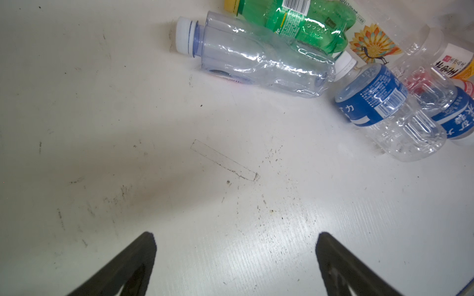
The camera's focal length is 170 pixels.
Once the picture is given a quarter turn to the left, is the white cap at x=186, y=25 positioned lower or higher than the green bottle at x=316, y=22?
lower
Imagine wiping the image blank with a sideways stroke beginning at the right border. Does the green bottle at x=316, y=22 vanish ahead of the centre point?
yes
